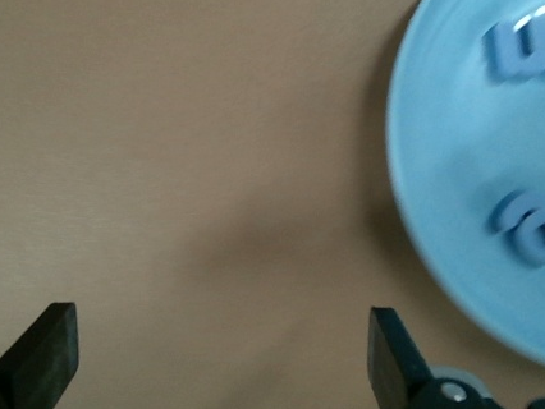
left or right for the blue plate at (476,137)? Right
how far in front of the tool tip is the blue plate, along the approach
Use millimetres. 56 millimeters
